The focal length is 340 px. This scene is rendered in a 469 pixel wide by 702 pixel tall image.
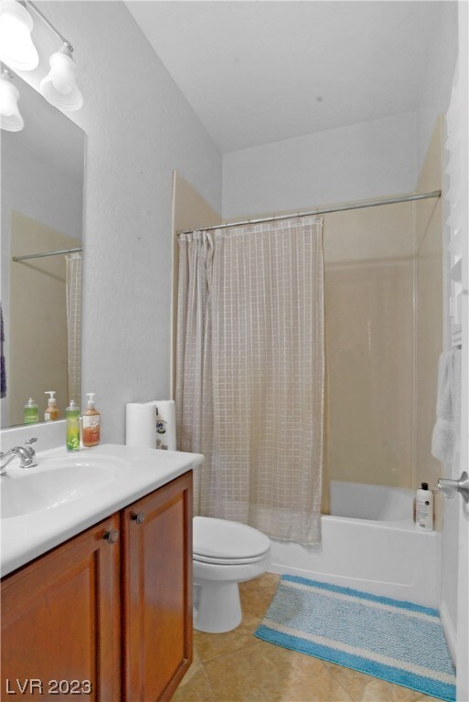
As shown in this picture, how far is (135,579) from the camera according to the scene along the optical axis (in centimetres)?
91

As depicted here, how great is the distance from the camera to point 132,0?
1.62 metres

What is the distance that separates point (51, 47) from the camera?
1.23 metres

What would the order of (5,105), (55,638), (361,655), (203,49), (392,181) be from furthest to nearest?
1. (392,181)
2. (203,49)
3. (361,655)
4. (5,105)
5. (55,638)

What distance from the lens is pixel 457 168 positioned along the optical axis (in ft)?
3.49

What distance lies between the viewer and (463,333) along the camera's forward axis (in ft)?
2.27

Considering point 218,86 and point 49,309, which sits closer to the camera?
point 49,309

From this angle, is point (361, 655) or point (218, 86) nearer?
point (361, 655)

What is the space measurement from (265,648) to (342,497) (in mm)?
1241

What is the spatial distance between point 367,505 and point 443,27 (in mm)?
2727

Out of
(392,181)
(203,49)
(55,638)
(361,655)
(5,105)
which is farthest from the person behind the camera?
(392,181)

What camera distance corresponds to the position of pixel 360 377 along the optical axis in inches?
100

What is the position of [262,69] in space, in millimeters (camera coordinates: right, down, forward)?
(166, -1657, 2020)

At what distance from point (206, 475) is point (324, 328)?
1.11 metres

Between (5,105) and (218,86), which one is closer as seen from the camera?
(5,105)

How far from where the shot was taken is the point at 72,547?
0.73 m

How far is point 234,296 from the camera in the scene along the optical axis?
202 centimetres

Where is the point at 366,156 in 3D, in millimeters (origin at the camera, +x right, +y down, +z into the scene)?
(963, -1421, 2514)

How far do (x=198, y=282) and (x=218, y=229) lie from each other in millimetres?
341

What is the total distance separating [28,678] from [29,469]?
513mm

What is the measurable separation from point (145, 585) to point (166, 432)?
85 cm

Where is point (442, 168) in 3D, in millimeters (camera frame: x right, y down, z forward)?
(1016, -893, 1683)

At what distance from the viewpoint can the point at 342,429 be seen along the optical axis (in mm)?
2568
